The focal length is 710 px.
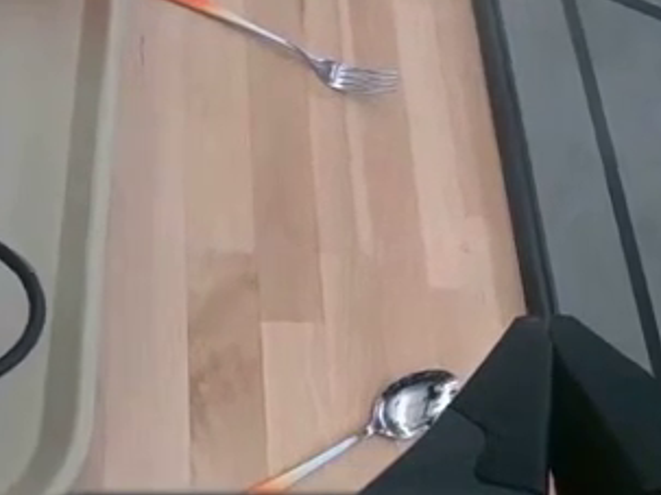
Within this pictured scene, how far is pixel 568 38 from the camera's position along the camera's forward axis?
216.8 centimetres

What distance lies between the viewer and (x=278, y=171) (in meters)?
0.533

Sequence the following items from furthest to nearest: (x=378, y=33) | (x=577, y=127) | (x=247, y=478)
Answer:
1. (x=577, y=127)
2. (x=378, y=33)
3. (x=247, y=478)

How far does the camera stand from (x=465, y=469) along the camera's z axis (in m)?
0.064

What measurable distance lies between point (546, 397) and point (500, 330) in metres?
0.514

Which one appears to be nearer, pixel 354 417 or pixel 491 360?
pixel 491 360

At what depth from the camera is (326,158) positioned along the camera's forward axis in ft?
1.826

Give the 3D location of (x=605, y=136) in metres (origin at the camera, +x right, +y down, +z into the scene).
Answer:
(0.856, -0.349, 2.104)

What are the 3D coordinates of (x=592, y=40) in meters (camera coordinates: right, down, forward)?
(0.865, -0.691, 2.235)

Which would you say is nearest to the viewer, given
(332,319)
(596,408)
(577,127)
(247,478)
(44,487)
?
(596,408)

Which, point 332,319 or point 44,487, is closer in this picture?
point 44,487

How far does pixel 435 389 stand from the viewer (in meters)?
0.501

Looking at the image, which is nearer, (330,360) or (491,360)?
(491,360)

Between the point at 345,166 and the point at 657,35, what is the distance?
7.680ft

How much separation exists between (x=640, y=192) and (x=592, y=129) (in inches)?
10.09

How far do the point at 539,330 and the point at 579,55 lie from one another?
230.0 cm

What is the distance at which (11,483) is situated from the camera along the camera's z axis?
392 mm

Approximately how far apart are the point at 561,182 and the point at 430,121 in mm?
1439

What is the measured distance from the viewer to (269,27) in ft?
1.886

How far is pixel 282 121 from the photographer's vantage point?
0.550 m

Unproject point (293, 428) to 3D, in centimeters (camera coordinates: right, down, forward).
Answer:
(-2.2, 11.7, 47.3)

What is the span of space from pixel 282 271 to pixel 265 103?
0.433 ft

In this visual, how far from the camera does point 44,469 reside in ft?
1.292
